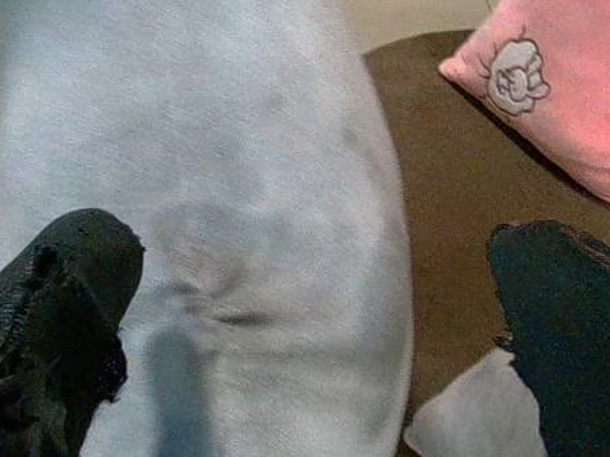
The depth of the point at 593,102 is 50 centimetres.
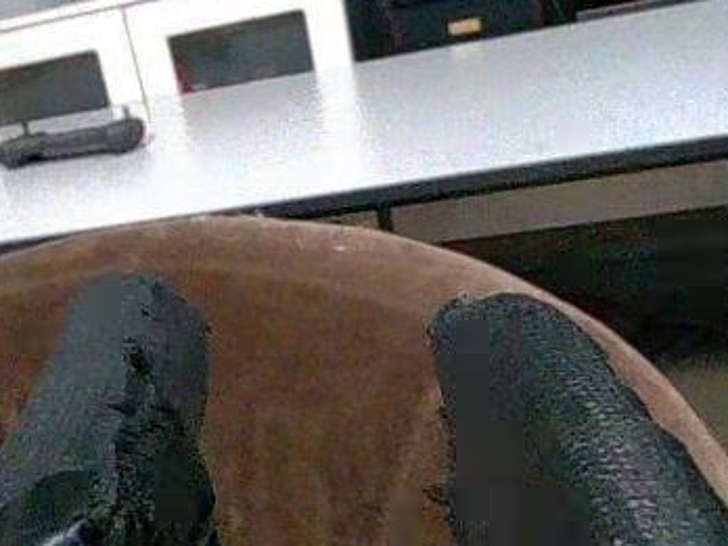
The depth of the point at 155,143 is 105 centimetres.
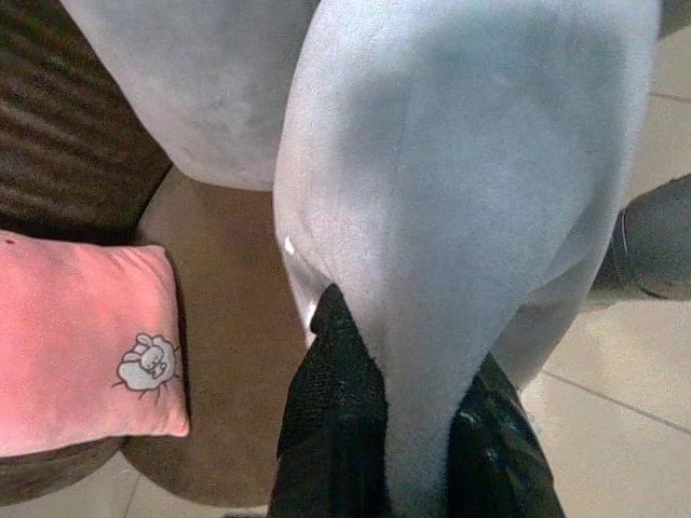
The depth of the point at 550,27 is 8 centimetres.
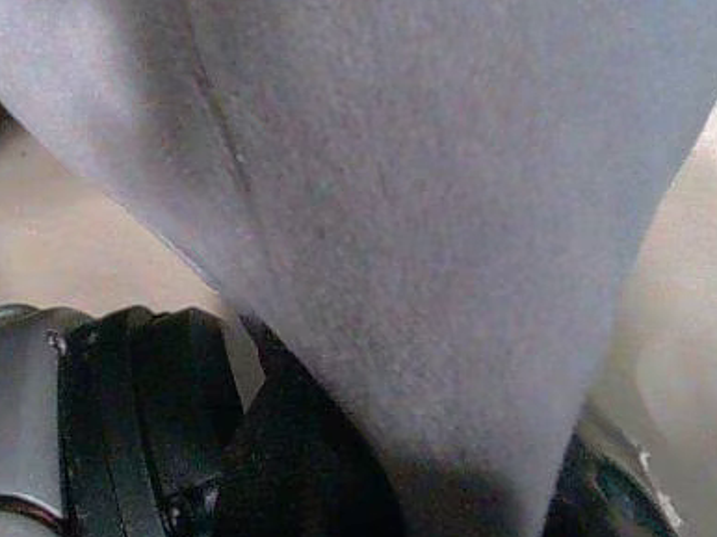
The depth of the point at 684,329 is 45 centimetres.
